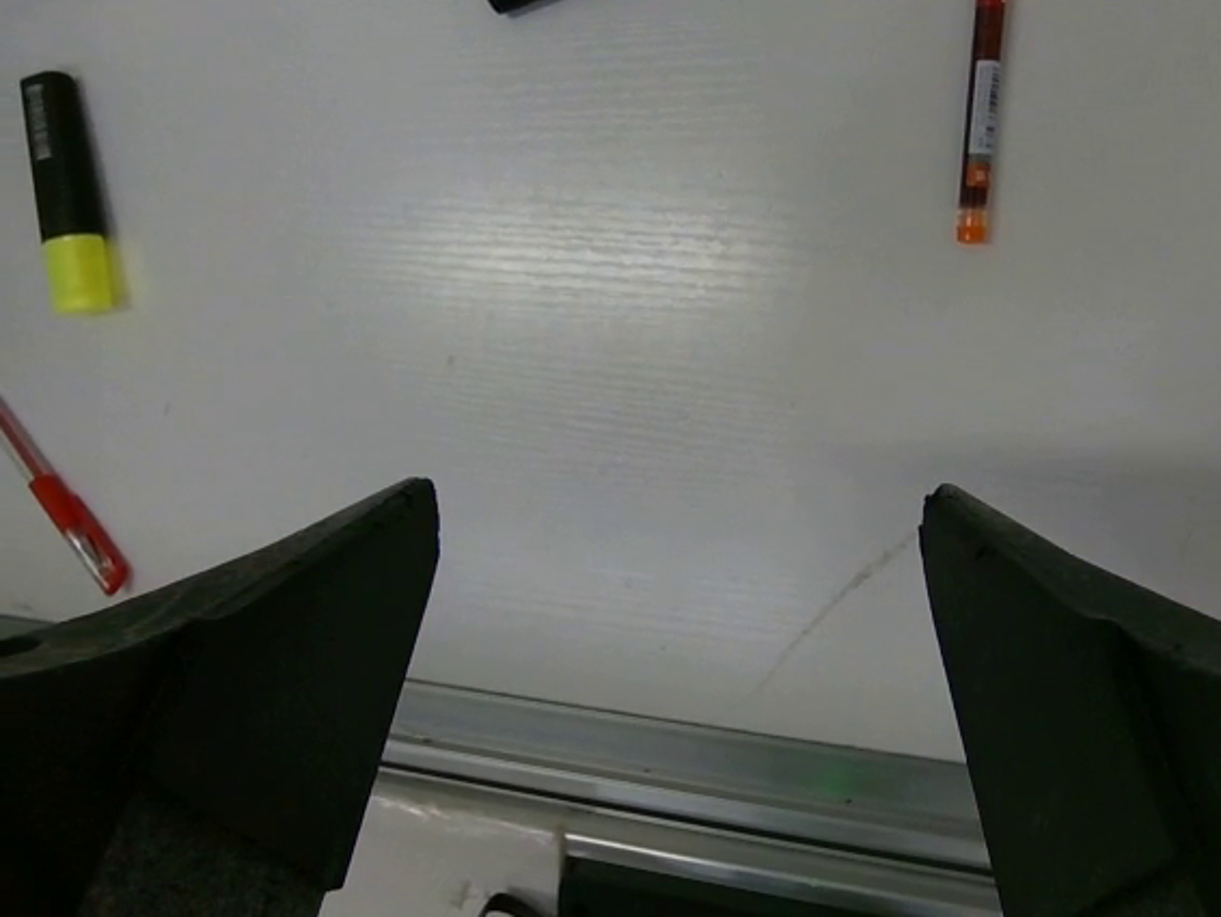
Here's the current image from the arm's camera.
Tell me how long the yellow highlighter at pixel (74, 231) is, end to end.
My estimate is 10.5cm.

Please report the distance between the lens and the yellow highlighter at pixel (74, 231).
That's 36.5cm.

